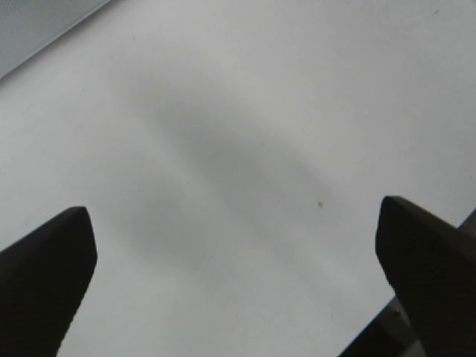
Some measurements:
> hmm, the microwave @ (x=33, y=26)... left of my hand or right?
Left.
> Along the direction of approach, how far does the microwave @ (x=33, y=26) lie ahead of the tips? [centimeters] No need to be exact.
21 centimeters.
